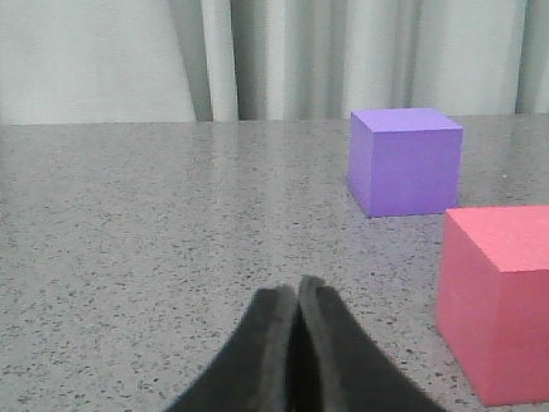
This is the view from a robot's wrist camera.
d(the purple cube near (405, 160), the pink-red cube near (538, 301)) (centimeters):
19
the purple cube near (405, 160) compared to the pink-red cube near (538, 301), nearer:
pink-red cube
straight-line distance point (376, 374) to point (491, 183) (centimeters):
42
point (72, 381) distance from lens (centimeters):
26
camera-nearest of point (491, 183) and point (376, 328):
point (376, 328)
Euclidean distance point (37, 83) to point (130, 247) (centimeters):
32
